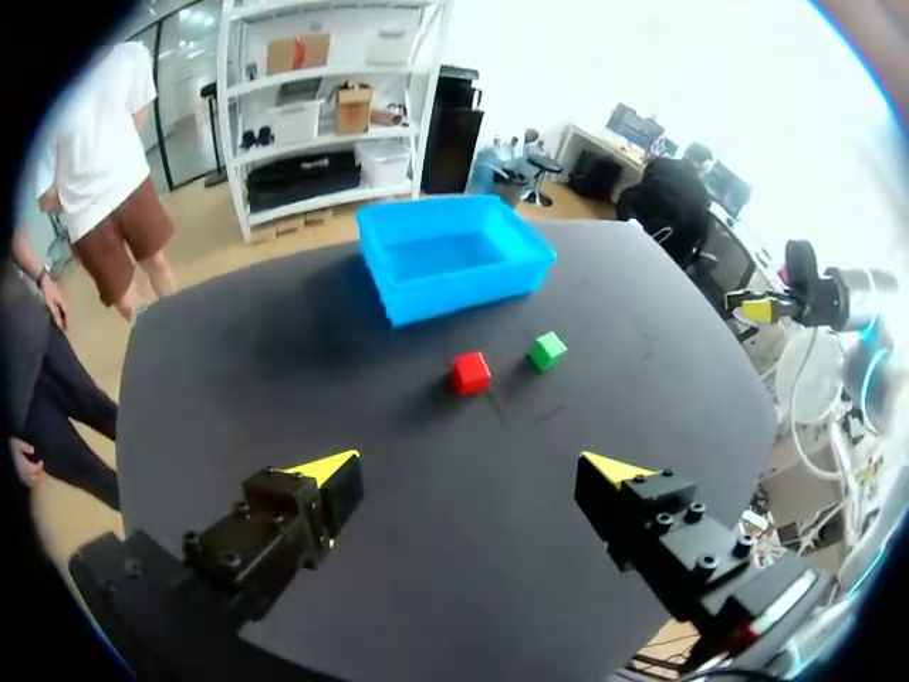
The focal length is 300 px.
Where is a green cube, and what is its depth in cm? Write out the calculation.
Position in the image: (547, 351)
Edges: (533, 363), (559, 337)
Size in the image = √((559 - 533)² + (363 - 337)²) = 37 px
True size ≈ 4.4 cm
Distance from the camera = focal length × true size / size in the image = 300 × 4.4 / 37 = 35.7 cm
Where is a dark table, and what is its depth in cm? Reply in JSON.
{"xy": [428, 570], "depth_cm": 20.5}
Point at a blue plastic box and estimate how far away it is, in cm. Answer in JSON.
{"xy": [452, 256], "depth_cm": 43.1}
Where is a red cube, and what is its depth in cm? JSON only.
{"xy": [469, 372], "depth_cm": 29.5}
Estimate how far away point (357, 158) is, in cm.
149.9
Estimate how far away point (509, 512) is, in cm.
24.9
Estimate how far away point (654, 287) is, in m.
0.533
